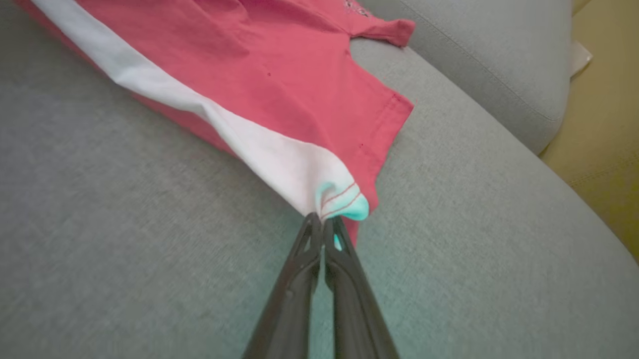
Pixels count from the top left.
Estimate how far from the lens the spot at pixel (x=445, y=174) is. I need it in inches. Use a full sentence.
In camera coordinates, the spot at pixel (x=445, y=174) has a depth of 7.6 inches.
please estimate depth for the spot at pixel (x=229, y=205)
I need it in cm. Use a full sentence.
The spot at pixel (x=229, y=205) sits 13.1 centimeters from the camera.
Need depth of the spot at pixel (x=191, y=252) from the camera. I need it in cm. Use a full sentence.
From where the picture was taken, the spot at pixel (x=191, y=252) is about 11.7 centimeters away.
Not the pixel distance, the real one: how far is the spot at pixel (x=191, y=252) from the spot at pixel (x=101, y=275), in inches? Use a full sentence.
Measured point to point, the spot at pixel (x=191, y=252) and the spot at pixel (x=101, y=275) are 1.5 inches apart.
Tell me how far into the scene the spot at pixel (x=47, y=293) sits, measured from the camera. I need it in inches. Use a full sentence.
The distance from the camera to the spot at pixel (x=47, y=293) is 3.8 inches.
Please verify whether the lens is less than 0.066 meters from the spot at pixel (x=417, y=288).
no
